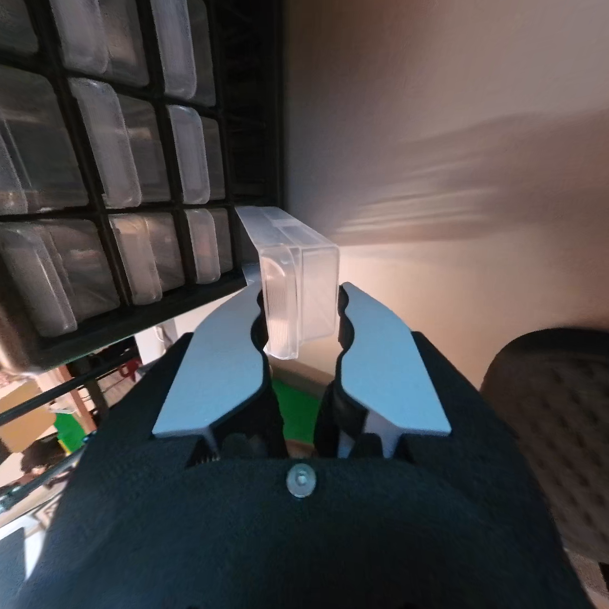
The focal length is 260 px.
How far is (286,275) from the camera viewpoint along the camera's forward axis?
4.51 inches

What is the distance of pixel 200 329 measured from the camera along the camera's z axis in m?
0.094

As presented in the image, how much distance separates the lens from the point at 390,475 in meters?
0.050

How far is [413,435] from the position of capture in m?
0.061

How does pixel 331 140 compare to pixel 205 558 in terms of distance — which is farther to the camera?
pixel 331 140

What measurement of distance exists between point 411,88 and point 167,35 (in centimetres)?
15.0

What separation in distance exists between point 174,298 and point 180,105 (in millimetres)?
123

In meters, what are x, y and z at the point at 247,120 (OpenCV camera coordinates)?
(-0.045, -0.146, 0.203)

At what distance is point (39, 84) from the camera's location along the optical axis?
110mm

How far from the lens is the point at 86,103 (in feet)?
0.397

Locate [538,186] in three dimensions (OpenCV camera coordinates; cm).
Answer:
(14.1, -7.1, 15.5)

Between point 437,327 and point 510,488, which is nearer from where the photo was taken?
point 510,488

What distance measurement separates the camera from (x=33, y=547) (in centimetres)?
256.6

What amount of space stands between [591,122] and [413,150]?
0.089 metres

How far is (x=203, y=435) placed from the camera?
0.202ft

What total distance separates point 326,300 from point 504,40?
0.579ft

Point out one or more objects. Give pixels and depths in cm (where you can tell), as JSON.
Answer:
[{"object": "black cabinet", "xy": [257, 132], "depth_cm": 21.5}, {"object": "clear plastic drawer", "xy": [298, 280]}]

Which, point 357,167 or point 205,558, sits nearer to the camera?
point 205,558
